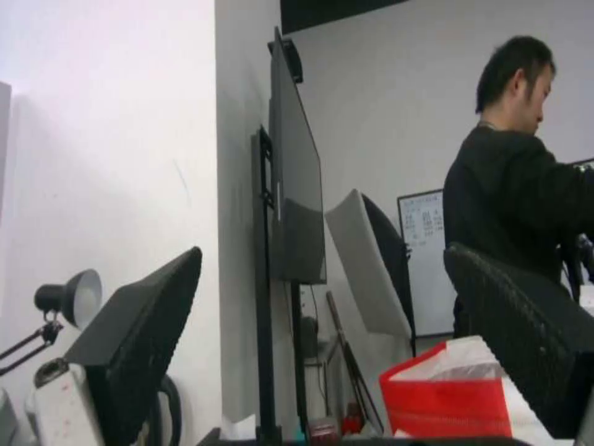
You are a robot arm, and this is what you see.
> Need depth of the spot at pixel (70, 158) from the camera. Report lengths in m. Return JSON.
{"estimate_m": 1.046}
> Find which of the spot at pixel (158, 360) and the spot at pixel (216, 91) lies farther from the camera. Return JSON.
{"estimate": "spot at pixel (216, 91)"}
> Which sits further from the lens, the spot at pixel (467, 260) or the spot at pixel (333, 72)? Return JSON.
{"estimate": "spot at pixel (333, 72)"}
> What's the depth to the spot at pixel (565, 343)? Report lengths in m. Return JSON.
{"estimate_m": 0.070}
> Tell me how far into the scene the spot at pixel (175, 331) sits, measured from the camera. Report lengths in m. Return JSON.
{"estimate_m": 0.099}
> What is the Euclidean distance between the spot at pixel (216, 91) and the spot at pixel (158, 360)? Report lengths in m. Return JSON.
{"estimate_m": 0.972}
